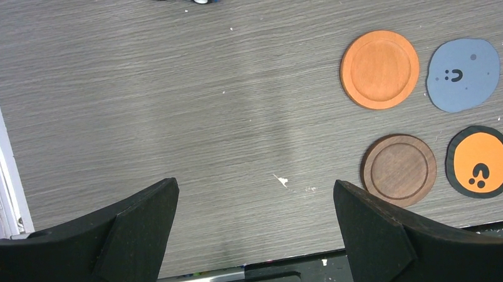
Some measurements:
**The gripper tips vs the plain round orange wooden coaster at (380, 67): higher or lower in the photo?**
lower

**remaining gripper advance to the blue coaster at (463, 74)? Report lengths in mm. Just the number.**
187

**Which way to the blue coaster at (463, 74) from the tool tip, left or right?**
right

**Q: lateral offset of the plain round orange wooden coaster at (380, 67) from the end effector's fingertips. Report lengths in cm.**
14.3 right

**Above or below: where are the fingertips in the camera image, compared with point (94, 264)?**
above

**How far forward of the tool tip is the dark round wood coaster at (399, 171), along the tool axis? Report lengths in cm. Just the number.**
10.5

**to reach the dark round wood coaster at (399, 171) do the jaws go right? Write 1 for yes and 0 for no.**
1

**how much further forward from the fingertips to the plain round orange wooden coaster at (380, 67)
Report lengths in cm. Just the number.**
19.1

